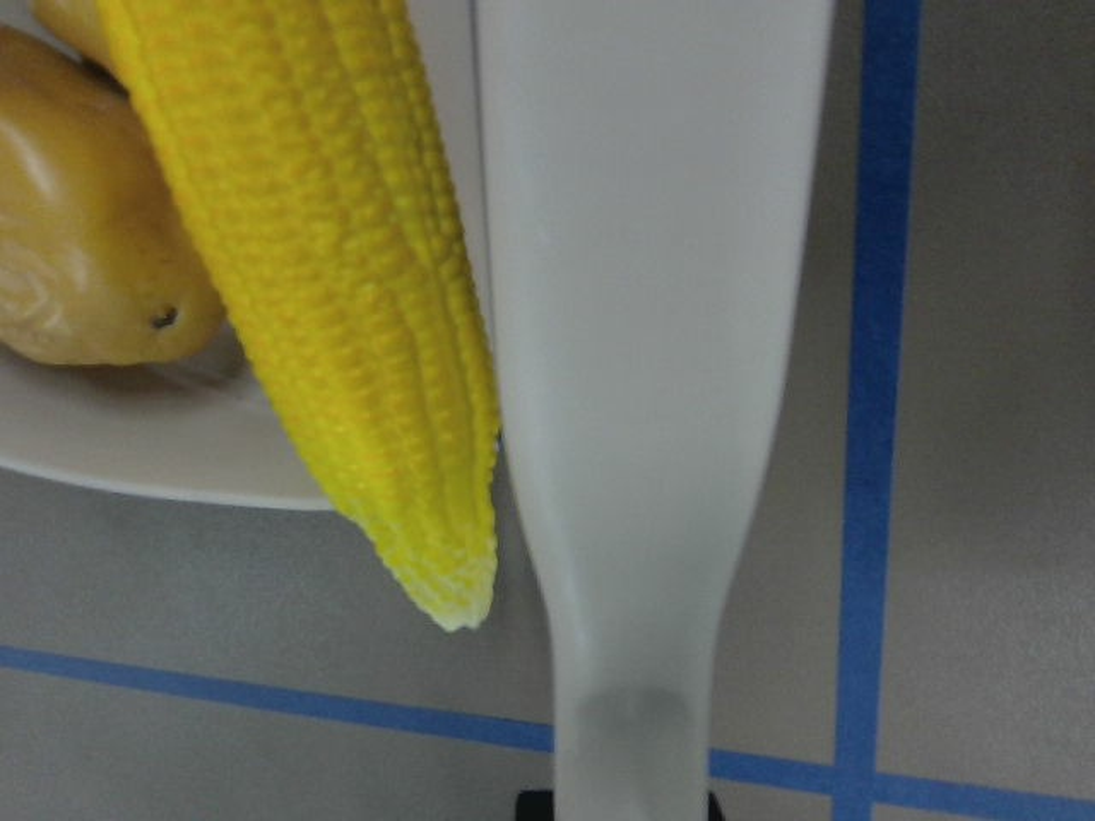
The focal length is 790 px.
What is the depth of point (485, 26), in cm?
8.2
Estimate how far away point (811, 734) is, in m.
0.207
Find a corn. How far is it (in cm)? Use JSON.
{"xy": [286, 110], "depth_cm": 8.9}
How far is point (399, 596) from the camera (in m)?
0.233
